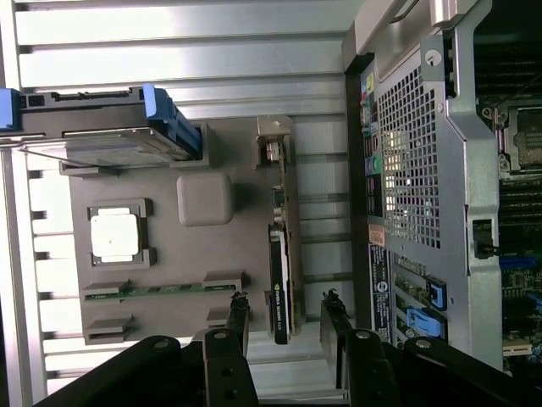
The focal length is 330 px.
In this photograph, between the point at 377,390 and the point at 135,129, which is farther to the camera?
the point at 135,129

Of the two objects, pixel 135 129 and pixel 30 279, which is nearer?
pixel 135 129

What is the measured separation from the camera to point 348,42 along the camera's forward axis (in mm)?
299

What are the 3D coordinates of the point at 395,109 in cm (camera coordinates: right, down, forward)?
(9.2, -7.1, 24.2)

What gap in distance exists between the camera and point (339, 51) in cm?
32.8

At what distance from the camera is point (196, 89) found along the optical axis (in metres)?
0.328

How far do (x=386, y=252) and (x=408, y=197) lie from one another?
0.328 feet

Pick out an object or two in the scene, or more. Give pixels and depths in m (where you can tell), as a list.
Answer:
- pale metal bracket [273, 142]
- gpu [284, 255]: 0.251 m

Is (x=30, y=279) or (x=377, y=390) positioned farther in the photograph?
(x=30, y=279)

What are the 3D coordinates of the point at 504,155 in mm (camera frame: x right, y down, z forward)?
(224, -50, 315)

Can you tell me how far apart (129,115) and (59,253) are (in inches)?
9.03

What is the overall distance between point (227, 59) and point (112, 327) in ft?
0.903

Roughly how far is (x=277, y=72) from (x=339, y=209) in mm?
148

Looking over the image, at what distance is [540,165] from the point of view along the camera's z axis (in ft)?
1.040

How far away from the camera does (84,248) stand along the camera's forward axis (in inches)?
12.57

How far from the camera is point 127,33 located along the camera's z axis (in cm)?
32.5

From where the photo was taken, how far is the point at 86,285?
1.052ft

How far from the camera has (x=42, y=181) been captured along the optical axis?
1.075 feet
